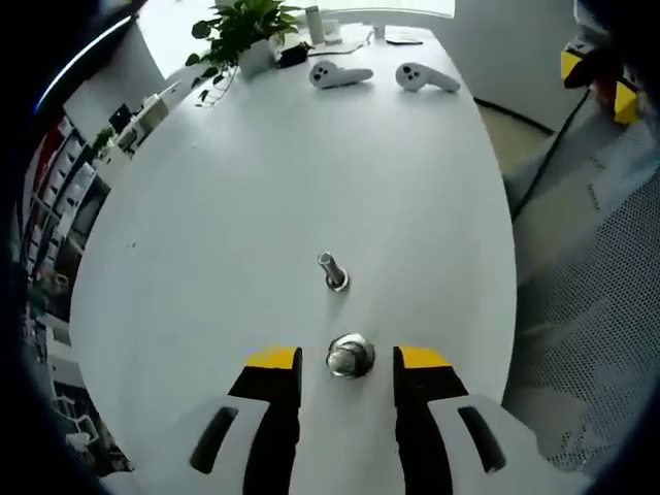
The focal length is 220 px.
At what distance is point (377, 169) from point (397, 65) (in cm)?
43.4

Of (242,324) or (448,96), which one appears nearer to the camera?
(242,324)

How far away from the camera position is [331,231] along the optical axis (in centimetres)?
22.3

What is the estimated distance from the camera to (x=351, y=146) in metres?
0.274

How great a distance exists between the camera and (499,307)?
165 mm

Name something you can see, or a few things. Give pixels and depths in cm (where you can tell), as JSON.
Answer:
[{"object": "white table", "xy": [258, 175], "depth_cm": 27.8}, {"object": "potted plant", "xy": [242, 26]}, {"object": "cable", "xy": [543, 165]}, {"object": "short threaded stud", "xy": [332, 273], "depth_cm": 16.0}]

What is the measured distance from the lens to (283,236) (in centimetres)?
22.9

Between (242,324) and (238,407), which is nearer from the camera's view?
(238,407)

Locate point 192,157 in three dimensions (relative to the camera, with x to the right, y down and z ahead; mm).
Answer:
(-319, -195, 350)

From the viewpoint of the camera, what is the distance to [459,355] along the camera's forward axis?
0.156 meters

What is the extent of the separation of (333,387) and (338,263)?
0.116 m

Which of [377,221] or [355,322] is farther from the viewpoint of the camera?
[377,221]

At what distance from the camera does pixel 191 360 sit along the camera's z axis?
18.3 cm

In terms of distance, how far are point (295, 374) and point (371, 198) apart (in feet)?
0.641

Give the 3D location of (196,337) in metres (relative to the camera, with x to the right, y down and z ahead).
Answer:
(-0.168, 0.102, 0.194)

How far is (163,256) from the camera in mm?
251

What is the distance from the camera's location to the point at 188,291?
0.219 meters

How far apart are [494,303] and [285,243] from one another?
222 mm
